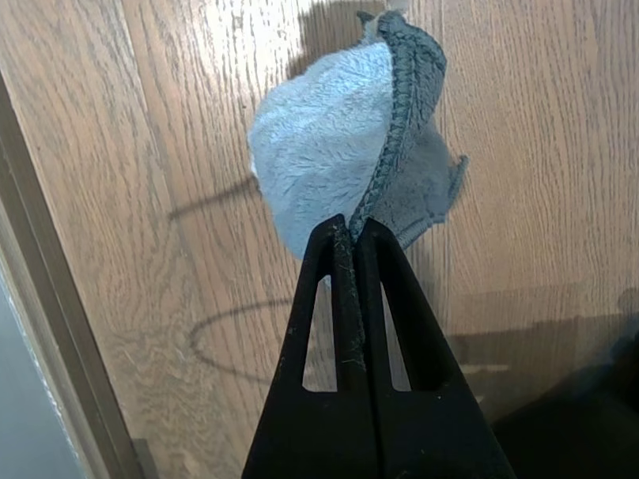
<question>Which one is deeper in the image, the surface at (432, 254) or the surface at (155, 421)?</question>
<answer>surface at (155, 421)</answer>
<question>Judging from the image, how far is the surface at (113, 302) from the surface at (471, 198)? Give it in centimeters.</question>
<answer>38.4</answer>
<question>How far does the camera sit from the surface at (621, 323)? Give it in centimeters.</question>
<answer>55.0</answer>
